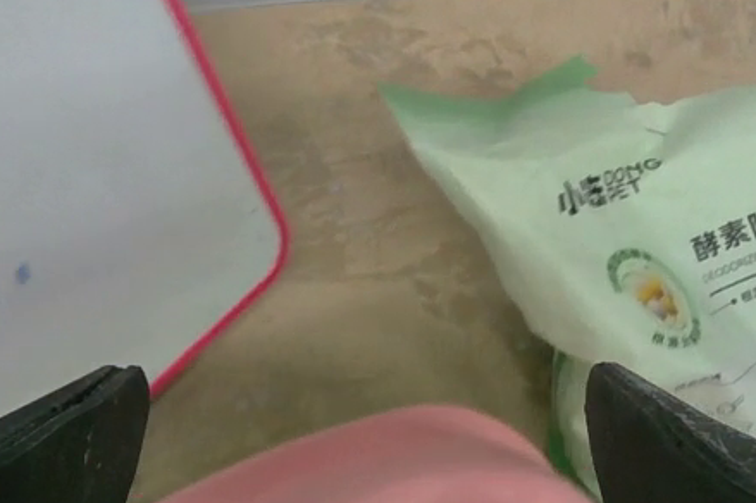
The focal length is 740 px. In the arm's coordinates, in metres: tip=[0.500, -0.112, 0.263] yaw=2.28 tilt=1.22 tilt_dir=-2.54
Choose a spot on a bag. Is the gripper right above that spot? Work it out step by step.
Bag: pixel (682, 223)
Spot straight below the gripper: (273, 453)
Gap right in the picture: about 0.168 m
Gap up in the picture: about 0.102 m
Picture right, in the arm's axes = (cos(yaw), sin(yaw)) = (cos(2.28), sin(2.28)) = (-0.651, 0.759)
Picture up, in the arm's axes = (-sin(yaw), cos(yaw)) = (-0.759, -0.651)
Move = gap right * picture right + gap up * picture up = 0.168 * (-0.651, 0.759) + 0.102 * (-0.759, -0.651) = (-0.187, 0.061) m
Goal = tip + move = (0.500, -0.112) + (-0.187, 0.061) = (0.313, -0.051) m
Length of the move = sqrt((-0.187)^2 + 0.061^2) = 0.197 m
Lined up (within 0.02 m)? 0.197 >= 0.02, so no
